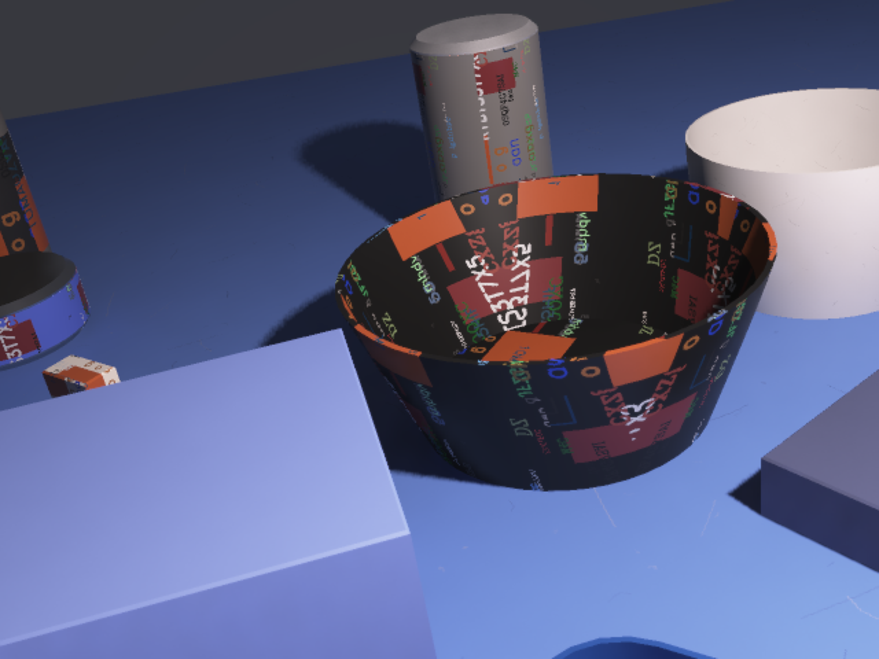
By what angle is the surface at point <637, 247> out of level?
70 deg
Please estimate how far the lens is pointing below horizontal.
28 deg
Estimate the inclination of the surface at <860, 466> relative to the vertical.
90 deg
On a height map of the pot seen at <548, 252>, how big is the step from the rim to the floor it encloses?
6.2 cm
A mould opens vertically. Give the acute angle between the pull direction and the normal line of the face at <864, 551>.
90 deg
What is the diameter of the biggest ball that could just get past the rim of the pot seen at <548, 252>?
16.3 cm
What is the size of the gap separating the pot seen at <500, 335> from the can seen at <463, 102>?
5.4 cm
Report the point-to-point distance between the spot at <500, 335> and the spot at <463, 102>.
12.2 cm
